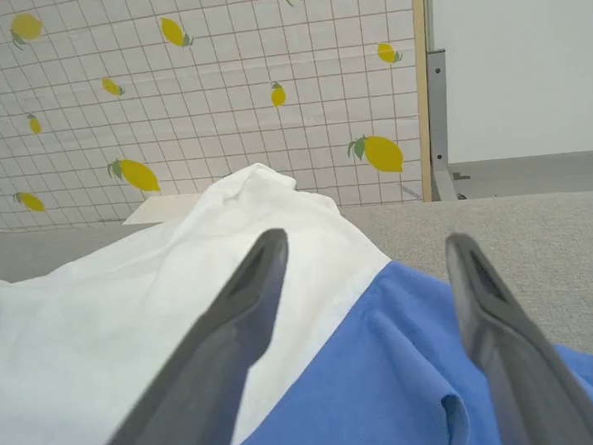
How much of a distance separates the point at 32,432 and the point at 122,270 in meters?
0.129

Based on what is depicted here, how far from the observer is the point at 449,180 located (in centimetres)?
100.1

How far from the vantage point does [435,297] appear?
9.75 inches

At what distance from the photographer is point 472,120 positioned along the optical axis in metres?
0.978

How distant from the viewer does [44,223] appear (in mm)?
1210

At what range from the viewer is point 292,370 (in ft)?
0.795

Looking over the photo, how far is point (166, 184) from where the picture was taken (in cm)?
105.4

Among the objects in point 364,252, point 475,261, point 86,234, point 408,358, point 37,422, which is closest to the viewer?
point 475,261

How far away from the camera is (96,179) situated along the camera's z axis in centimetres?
108.9

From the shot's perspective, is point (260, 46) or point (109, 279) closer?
point (109, 279)

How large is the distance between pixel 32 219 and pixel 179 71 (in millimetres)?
651

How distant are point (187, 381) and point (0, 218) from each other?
4.628ft

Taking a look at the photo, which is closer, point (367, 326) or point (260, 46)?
point (367, 326)

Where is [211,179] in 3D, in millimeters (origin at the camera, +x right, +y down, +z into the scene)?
(-197, -102, 1000)

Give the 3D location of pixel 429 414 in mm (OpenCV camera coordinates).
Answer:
(64, 93, 195)

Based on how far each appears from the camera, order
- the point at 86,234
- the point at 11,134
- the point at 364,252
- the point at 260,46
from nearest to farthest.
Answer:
1. the point at 364,252
2. the point at 86,234
3. the point at 260,46
4. the point at 11,134

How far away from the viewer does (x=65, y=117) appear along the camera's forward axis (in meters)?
1.003

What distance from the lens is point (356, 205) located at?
38.10 inches

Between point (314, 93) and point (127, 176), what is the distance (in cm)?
52.0

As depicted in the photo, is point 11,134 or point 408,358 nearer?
point 408,358

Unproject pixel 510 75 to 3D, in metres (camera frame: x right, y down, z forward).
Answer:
(0.501, -0.346, 0.899)

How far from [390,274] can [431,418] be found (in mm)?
101

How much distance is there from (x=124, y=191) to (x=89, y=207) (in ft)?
0.425
